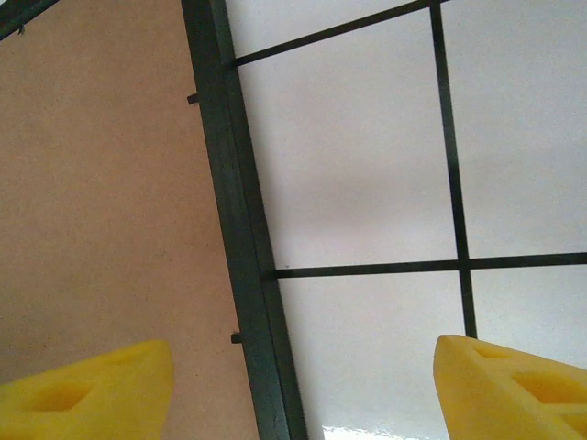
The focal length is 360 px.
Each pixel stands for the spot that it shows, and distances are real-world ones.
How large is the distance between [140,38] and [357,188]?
5.70 inches

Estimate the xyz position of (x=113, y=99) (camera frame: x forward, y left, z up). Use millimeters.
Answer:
(201, 100, 69)

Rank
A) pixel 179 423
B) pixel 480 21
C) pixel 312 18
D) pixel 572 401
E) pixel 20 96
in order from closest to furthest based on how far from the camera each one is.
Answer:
pixel 572 401 → pixel 480 21 → pixel 312 18 → pixel 179 423 → pixel 20 96

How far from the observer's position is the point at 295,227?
15.8 centimetres

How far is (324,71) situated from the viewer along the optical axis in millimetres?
152

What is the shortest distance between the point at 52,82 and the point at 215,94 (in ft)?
0.423

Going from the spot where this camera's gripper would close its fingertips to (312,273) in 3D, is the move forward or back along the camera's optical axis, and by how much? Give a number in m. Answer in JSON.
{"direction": "forward", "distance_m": 0.062}

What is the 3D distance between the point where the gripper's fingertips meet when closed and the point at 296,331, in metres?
0.066

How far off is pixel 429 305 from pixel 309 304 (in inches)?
1.91

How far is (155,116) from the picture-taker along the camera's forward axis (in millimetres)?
188

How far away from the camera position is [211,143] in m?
0.167

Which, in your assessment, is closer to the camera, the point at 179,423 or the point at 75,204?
the point at 179,423

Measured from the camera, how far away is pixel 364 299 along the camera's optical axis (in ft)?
0.479

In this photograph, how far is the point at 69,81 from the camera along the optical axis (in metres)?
0.215

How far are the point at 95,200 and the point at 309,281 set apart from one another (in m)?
0.135

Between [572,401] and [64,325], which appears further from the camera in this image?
[64,325]

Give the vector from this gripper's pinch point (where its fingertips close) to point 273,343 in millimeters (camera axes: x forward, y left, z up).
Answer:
(61, 10, -16)

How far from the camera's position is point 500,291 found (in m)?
0.127

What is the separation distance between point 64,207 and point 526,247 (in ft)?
0.779

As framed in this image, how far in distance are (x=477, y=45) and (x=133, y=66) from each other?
0.550 feet

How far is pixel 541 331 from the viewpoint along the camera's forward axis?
4.82 inches

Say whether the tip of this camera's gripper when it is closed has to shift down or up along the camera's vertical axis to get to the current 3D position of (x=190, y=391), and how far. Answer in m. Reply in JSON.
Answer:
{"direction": "down", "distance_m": 0.049}

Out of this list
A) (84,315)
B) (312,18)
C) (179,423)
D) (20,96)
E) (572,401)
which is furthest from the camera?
(20,96)

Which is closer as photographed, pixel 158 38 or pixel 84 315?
pixel 158 38

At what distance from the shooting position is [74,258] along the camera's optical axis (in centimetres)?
21.1

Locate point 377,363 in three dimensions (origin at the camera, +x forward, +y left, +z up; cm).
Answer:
(14.4, -3.4, -5.6)

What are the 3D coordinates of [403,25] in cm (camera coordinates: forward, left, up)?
(14.0, -4.3, 7.7)
